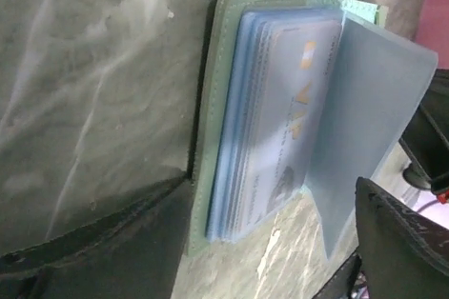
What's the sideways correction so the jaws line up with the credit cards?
right: 7 mm
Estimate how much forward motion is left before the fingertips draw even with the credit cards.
approx. 28 mm
